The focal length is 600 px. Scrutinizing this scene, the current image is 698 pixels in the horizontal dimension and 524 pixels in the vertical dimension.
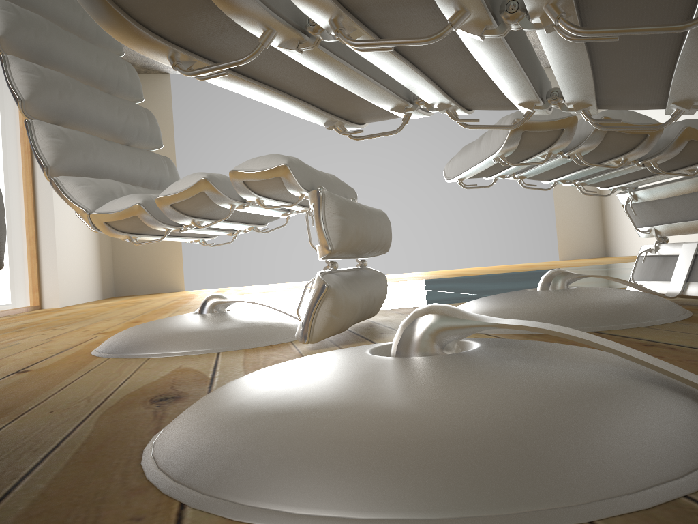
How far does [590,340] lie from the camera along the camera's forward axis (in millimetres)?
534

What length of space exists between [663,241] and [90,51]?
1.57 metres

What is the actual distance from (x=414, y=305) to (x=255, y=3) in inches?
66.6

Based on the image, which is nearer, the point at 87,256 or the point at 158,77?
the point at 87,256

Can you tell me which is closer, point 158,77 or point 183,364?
point 183,364

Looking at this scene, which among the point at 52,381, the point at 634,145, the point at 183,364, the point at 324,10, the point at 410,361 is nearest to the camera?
the point at 324,10

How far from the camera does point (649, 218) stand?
1.55 m

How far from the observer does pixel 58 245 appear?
459cm

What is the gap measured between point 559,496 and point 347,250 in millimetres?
863

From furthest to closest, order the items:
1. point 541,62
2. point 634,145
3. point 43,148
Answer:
point 541,62, point 43,148, point 634,145

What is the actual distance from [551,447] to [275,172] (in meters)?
0.85

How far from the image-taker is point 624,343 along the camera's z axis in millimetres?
946

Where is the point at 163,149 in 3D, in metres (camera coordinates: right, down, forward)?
(-2.07, -1.06, 6.75)

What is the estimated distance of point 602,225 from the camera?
25.3 feet

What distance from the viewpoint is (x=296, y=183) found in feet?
3.84

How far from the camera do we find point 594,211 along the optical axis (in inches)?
303

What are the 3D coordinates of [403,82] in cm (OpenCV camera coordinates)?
(6, -17, 64)

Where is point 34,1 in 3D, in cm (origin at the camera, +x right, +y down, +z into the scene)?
(-78, -60, 150)

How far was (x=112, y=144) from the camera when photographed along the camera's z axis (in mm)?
1504

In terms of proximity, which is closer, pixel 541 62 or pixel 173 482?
pixel 173 482

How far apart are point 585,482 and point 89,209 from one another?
1143 millimetres

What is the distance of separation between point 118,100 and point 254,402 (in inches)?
52.6

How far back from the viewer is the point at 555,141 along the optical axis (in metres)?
1.16
